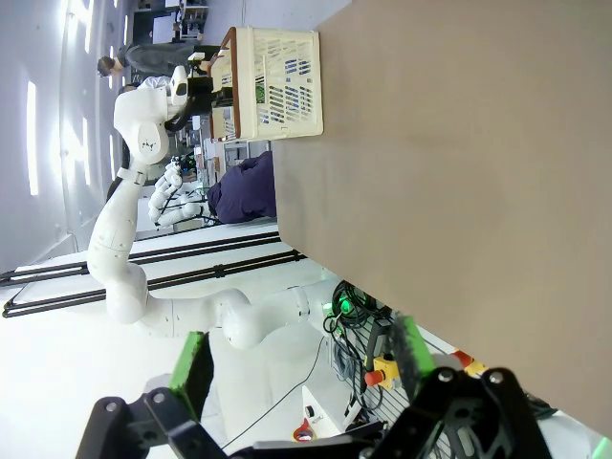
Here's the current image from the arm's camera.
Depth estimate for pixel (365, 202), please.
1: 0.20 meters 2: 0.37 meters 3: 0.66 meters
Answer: 3
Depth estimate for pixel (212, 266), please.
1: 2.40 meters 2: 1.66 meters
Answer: 2
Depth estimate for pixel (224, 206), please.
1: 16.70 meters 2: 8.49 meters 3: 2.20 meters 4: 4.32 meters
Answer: 3
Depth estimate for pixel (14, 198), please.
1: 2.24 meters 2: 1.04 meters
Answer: 1
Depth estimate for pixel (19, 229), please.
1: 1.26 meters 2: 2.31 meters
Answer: 2
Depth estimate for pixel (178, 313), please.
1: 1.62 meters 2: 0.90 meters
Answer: 2
